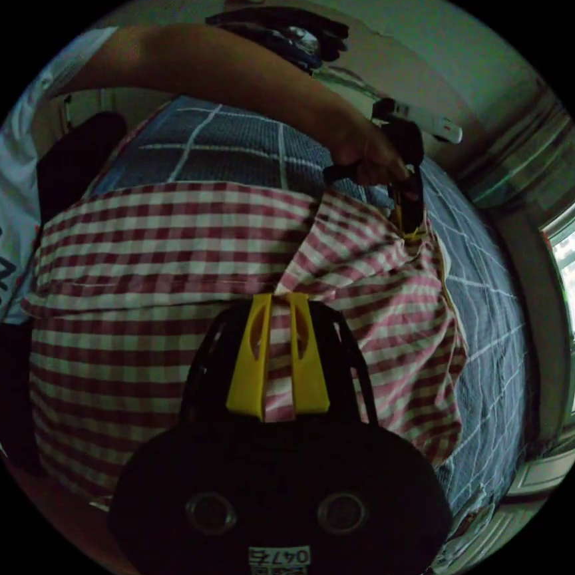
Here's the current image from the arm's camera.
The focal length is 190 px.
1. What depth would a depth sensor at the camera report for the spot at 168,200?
16.8 cm.
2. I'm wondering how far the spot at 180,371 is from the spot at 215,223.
14.6 cm.
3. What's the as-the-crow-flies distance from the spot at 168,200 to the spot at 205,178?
7.4 cm.
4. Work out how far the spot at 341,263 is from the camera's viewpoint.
20.5 cm.
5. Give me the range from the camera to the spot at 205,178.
21.7 cm.
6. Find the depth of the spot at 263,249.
19.0 cm.
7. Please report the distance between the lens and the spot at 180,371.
13.2 cm.
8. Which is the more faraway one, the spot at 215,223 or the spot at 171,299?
The spot at 215,223.
